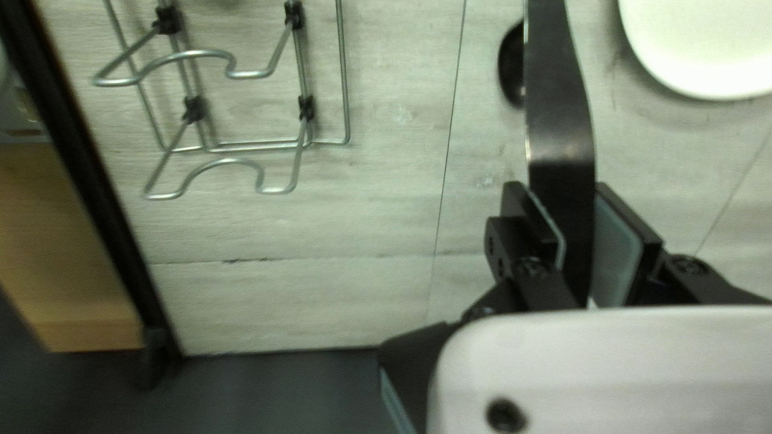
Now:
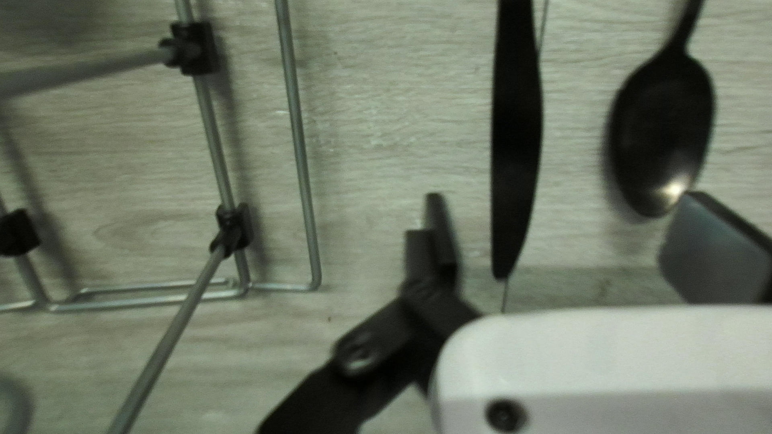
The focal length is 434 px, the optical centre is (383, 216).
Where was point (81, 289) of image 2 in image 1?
[220, 142]
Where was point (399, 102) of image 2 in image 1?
[392, 43]
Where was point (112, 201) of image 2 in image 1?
[240, 92]
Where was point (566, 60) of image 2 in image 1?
[478, 23]
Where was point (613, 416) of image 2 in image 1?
on the gripper
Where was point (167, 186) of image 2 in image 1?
[270, 85]
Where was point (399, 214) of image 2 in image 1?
[390, 104]
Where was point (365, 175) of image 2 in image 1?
[373, 81]
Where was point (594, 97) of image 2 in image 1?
[492, 43]
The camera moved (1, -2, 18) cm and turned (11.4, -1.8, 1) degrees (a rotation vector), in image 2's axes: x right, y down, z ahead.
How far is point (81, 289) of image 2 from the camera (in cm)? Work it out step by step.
Same point in image 1: (220, 142)
Lens distortion: small
Corrected for the turn = (220, 142) rotated by (-11.4, 1.8, -1) degrees = (237, 232)
Parallax in x = 237 - 81 = 156 px
Pixels from centre = 237 - 383 = -146 px
Depth = (focal length · move right - pixels from centre · move ahead) / parallax = (434 · 1 - (-146) · 18) / 156 = (434 - (-2628)) / 156 = 3062 / 156 = 19.6 cm
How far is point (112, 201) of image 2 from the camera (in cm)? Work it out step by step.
Same point in image 1: (240, 92)
Lens distortion: small
Corrected for the turn = (240, 92) rotated by (-11.4, 1.8, -1) degrees = (258, 184)
Parallax in x = 258 - 112 = 146 px
Pixels from centre = 258 - 383 = -125 px
Depth = (focal length · move right - pixels from centre · move ahead) / parallax = (434 · 1 - (-125) · 18) / 146 = (434 - (-2250)) / 146 = 2684 / 146 = 18.4 cm
